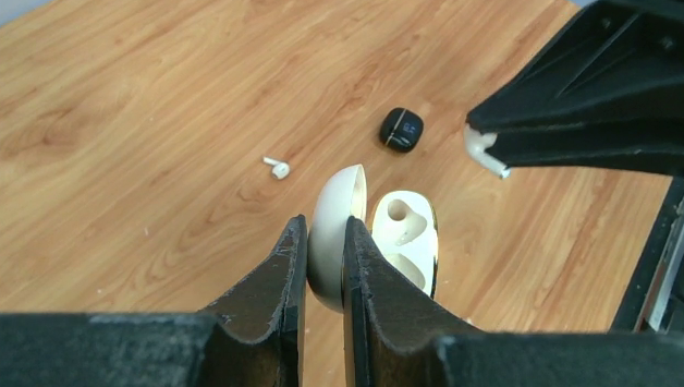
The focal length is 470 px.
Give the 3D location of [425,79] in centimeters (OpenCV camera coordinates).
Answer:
(10.5, -14.5, 59.1)

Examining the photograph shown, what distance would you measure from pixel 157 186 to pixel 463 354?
1.517ft

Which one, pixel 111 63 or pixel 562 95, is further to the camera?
pixel 111 63

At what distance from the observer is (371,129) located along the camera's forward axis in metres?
0.540

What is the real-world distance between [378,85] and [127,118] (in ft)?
0.942

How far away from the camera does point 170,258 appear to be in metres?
0.430

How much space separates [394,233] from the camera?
0.162 metres

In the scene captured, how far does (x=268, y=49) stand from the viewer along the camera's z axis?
1.838ft

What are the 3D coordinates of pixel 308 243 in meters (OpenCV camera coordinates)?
(-0.010, 0.015, 0.143)

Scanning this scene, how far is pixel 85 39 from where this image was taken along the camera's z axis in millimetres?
513

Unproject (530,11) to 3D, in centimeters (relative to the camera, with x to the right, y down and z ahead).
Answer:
(28.2, -27.2, 69.5)

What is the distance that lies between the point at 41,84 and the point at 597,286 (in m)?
0.625

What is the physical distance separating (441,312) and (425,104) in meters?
0.516

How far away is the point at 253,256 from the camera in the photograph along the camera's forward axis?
1.466ft

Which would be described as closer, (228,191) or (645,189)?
(228,191)

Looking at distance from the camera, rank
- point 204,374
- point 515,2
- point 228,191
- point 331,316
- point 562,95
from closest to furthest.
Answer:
1. point 204,374
2. point 562,95
3. point 331,316
4. point 228,191
5. point 515,2

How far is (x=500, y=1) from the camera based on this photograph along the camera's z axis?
0.691 m

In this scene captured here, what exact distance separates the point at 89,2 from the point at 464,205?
49.4 centimetres

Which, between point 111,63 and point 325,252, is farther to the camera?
point 111,63

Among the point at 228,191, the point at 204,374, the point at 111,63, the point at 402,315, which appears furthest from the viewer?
the point at 111,63

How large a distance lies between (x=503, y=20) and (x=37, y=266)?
648 millimetres

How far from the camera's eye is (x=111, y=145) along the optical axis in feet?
1.527

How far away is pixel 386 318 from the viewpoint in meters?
0.077
